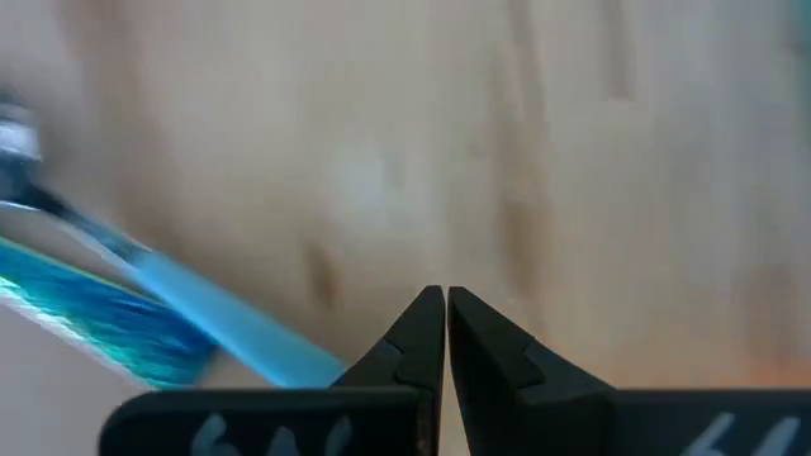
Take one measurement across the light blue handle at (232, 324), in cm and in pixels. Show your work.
Physical size ≈ 1.2 cm
Endpoints: (220, 343), (245, 304)
Size in the image = √((245 - 220)² + (343 - 304)²) = 46 px
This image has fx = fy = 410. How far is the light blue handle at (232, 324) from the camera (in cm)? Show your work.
Distance = focal length × physical size / size in the image = 410 × 1.2 / 46 = 10.7 cm
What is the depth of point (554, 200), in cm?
14.6
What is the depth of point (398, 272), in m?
0.128
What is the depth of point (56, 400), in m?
0.100
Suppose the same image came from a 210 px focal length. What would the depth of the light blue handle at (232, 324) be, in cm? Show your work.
Distance = focal length × physical size / size in the image = 210 × 1.2 / 46 = 5.5 cm
